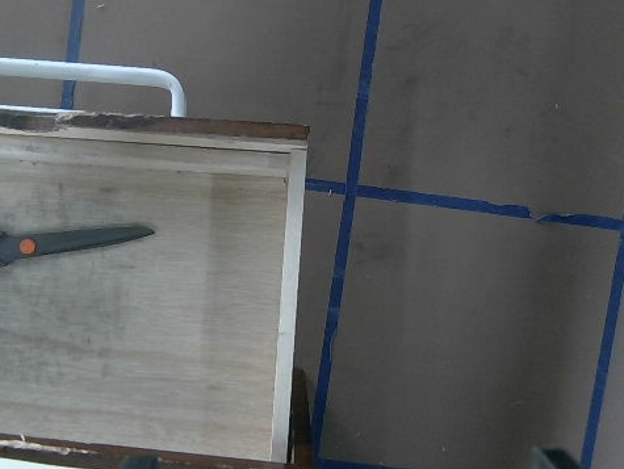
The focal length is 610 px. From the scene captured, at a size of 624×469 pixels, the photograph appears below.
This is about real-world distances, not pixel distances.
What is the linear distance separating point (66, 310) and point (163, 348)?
0.220 ft

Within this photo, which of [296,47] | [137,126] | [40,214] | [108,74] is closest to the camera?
[137,126]

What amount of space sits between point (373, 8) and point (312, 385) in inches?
12.46

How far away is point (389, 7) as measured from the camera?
0.50 meters

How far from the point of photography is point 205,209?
1.296ft

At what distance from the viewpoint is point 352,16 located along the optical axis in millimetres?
500

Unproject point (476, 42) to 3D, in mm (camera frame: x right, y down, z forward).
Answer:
(134, -157, 505)

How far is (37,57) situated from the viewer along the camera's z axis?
1.623ft

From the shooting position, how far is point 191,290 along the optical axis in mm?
392

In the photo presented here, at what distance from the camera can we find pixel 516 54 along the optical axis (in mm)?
506

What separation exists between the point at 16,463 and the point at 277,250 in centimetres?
19.0

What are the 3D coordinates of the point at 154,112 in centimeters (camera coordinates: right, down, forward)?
(-13.0, -10.1, 50.0)

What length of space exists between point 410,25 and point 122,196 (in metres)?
0.27

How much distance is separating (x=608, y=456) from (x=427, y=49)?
0.38 metres

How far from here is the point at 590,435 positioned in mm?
528

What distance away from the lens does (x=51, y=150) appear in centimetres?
35.6

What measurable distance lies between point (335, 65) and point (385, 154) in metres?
0.08

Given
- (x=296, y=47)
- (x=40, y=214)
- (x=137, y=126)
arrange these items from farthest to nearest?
(x=296, y=47)
(x=40, y=214)
(x=137, y=126)

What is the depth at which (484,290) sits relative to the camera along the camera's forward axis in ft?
1.70

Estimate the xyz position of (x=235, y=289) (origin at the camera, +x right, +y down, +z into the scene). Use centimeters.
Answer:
(-4.9, 3.6, 39.4)

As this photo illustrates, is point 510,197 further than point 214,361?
Yes

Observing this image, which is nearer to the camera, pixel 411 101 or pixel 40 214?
pixel 40 214

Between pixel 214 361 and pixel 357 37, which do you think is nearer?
pixel 214 361
